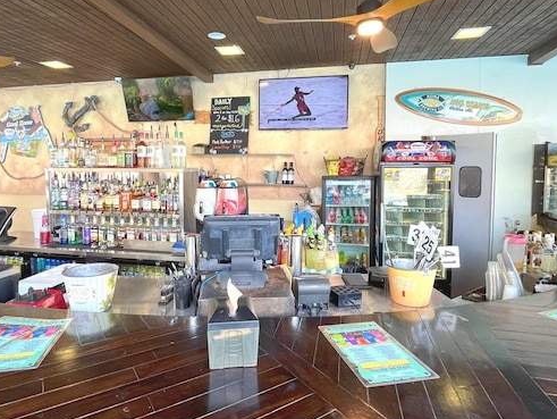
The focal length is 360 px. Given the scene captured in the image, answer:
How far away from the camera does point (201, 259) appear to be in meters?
1.82

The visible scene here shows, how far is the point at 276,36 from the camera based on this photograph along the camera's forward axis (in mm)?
3766

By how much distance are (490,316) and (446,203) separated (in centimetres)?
330

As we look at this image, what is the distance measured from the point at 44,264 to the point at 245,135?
3.14 meters

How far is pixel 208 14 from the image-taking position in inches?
125

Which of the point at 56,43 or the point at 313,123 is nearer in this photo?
the point at 56,43

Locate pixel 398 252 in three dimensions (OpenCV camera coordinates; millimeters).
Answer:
(1616, 567, 4995)

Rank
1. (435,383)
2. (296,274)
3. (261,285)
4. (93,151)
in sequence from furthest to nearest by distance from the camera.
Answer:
(93,151), (296,274), (261,285), (435,383)

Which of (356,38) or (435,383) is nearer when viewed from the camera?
(435,383)

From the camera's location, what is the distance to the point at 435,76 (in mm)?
4869

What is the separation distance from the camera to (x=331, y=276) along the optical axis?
242 cm

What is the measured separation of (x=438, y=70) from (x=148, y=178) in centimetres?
419

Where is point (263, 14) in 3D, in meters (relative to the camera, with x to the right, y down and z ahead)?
(-0.14, -1.82, 3.22)

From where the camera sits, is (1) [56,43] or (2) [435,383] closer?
(2) [435,383]

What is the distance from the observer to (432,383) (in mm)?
1068

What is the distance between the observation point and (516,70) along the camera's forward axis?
470 centimetres

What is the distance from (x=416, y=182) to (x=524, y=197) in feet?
4.39

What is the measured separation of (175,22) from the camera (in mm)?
3345

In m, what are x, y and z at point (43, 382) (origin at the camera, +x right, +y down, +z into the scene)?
(-0.67, 0.49, 1.02)

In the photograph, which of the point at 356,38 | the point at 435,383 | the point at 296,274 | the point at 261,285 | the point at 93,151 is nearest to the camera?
the point at 435,383

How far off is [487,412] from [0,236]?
5.58 metres

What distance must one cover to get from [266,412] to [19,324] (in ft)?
3.59

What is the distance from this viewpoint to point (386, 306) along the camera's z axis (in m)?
1.91
